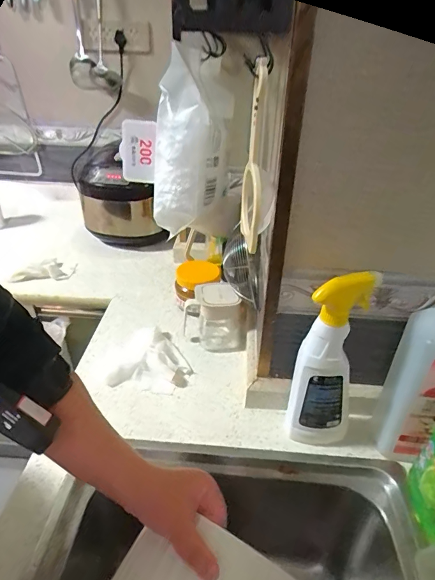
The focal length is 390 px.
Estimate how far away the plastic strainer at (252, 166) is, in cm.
44.9
